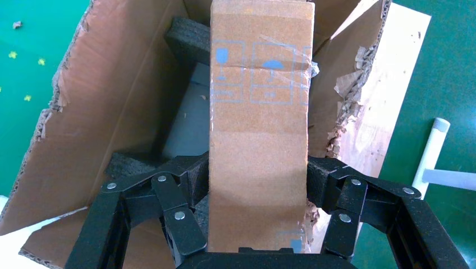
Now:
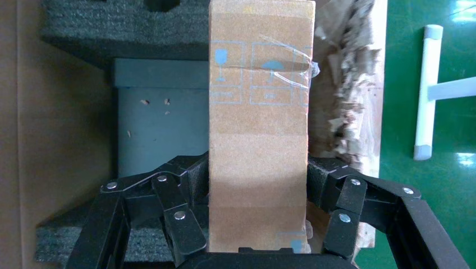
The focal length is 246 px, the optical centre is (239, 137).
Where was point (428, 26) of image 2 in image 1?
[438, 119]
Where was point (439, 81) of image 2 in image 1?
[436, 167]
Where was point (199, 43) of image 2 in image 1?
hidden
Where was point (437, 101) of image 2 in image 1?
[430, 184]
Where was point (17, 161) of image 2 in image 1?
[125, 105]
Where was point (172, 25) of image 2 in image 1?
hidden
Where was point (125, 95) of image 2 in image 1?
[194, 88]
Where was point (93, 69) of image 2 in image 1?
[178, 63]
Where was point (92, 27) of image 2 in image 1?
[200, 41]
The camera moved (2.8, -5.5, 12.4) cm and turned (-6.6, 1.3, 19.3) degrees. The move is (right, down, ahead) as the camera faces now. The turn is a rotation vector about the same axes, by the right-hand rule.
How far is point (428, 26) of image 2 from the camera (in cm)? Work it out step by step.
Same point in image 1: (438, 119)
Lens distortion: small
With the camera's turn undone = (438, 119) rotated by (6.6, -1.3, -19.3) degrees = (413, 26)
Shift in x = 413 - 428 = -15 px
Pixels from centre = 413 - 239 = 174 px
Depth = (focal length * move right - pixels from centre * move ahead) / shift = (246 * 2.8 - 174 * 12.4) / (-15) = (688.8 - 2157.6) / (-15) = -1468.8 / (-15) = 97.9 cm
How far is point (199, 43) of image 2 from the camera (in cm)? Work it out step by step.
Same point in image 1: hidden, so can't triangulate
Depth by eye ≈ 27.9 cm
